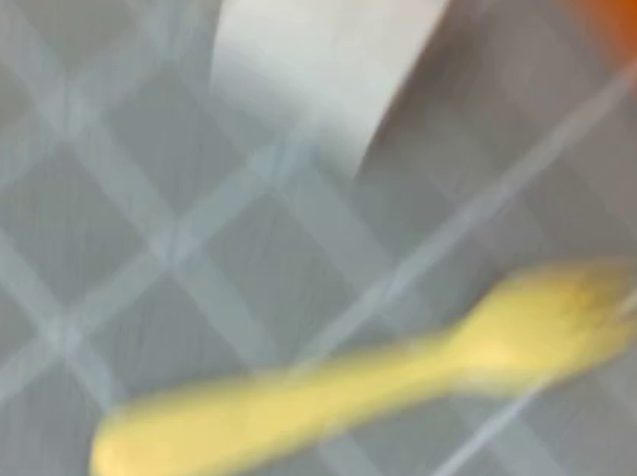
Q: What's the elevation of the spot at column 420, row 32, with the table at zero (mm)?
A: About 38 mm.
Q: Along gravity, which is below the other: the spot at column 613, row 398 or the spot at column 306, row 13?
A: The spot at column 613, row 398.
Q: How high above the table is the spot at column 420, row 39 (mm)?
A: About 37 mm.
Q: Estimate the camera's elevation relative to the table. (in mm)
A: About 250 mm.
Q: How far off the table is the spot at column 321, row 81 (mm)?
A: About 23 mm.
